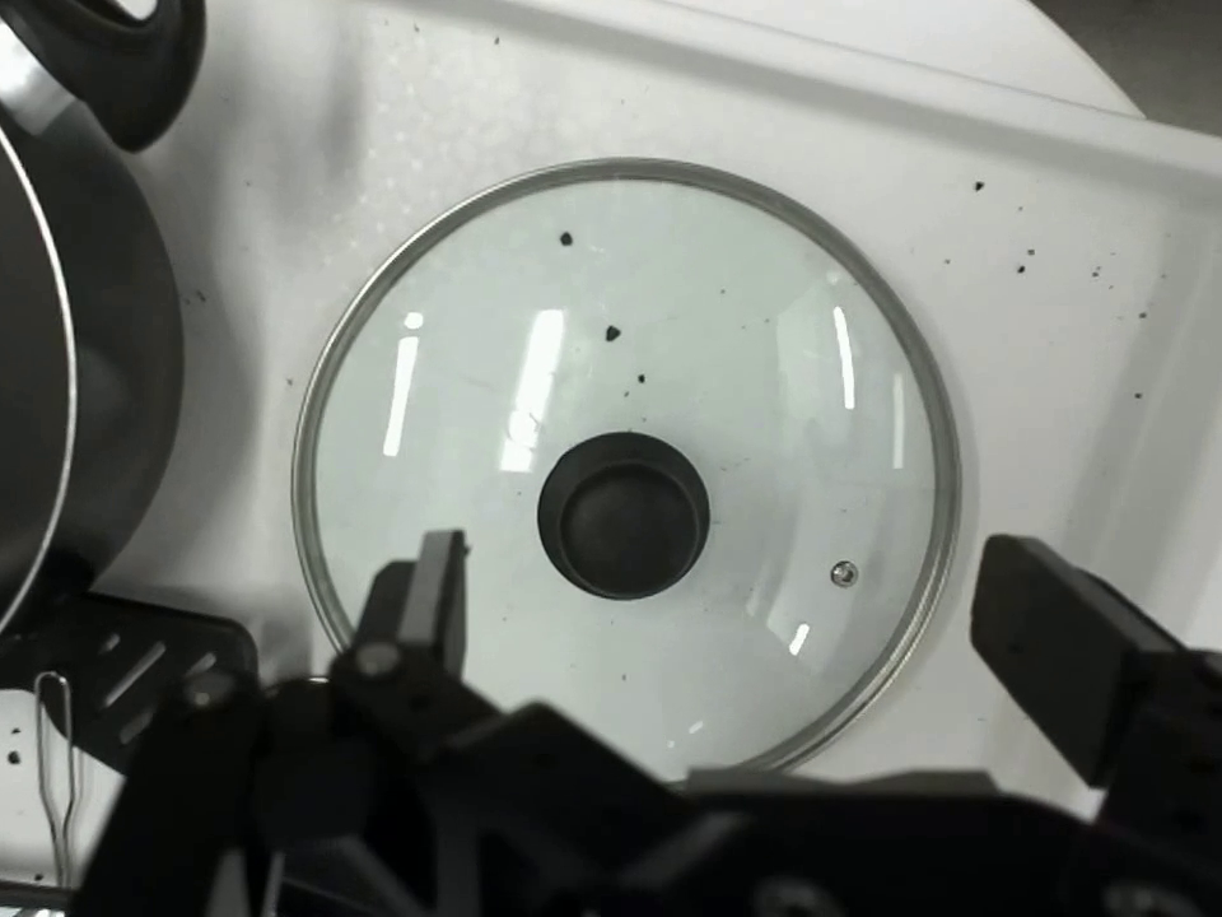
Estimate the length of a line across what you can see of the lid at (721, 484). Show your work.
True size ≈ 24.5 cm
Edge pixels: (337, 328), (942, 575)
Size in pixels = sqrt((942 - 337)^2 + (575 - 328)^2) = 653 px
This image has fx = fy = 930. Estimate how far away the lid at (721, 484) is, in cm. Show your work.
Depth = focal length * true size / size in pixels = 930 * 24.5 / 653 = 34.9 cm
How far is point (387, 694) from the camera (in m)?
0.109
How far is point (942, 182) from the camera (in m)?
0.330
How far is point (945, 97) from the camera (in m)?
0.311
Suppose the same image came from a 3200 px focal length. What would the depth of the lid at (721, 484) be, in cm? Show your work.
Depth = focal length * true size / size in pixels = 3200 * 24.5 / 653 = 120.1 cm
